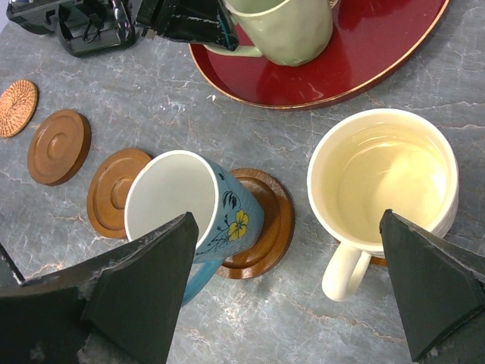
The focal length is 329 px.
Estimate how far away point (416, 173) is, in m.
0.266
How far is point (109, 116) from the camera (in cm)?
44.1
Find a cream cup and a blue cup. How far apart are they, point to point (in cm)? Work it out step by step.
Cream cup: at (385, 178), depth: about 27.5 cm
Blue cup: at (184, 205), depth: about 27.8 cm
Offset in the image plane: about 17.1 cm
Depth offset = 27.8 - 27.5 = 0.3 cm
Distance = sqrt(offset in the image plane^2 + depth offset^2) = sqrt(17.1^2 + 0.3^2) = 17.1 cm
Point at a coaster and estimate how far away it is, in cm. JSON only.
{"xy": [267, 229], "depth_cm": 31.2}
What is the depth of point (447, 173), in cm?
19.0
